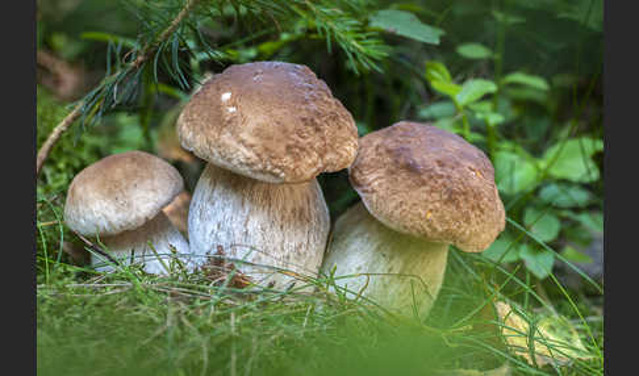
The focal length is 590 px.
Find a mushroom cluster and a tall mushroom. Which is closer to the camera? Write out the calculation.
Mushroom cluster: pixel (289, 200), depth ≈ 35.7 cm
Tall mushroom: pixel (264, 167), depth ≈ 31.0 cm
Comparison: 31.0 < 35.7
Closer to the camera: tall mushroom
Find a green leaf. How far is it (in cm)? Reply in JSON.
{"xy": [405, 25], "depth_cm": 40.4}
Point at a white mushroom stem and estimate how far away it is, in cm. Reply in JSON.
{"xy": [259, 225], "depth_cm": 34.7}
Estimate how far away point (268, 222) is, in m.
0.349
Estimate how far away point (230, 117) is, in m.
0.314
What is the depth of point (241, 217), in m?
0.347
